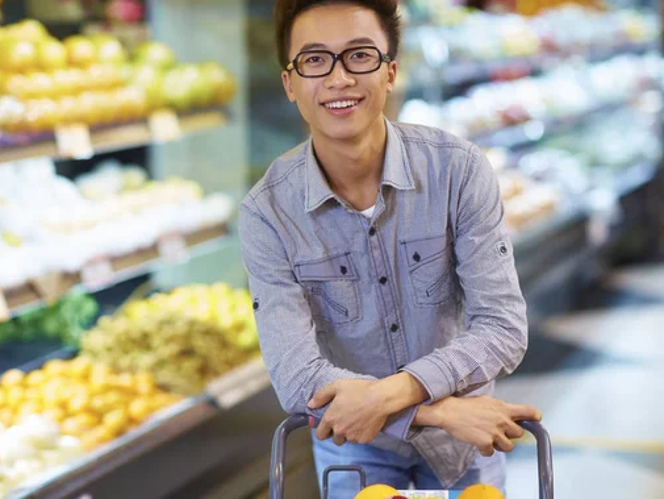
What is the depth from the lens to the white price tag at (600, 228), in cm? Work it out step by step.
Edges: (598, 214), (598, 246)
Real span parallel to the image plane: about 22.9 cm
Apparent span = 246 - 214 = 32 px
Focal length: about 940 px
Distance = focal length * real span / apparent span = 940 * 22.9 / 32 = 672.7 cm
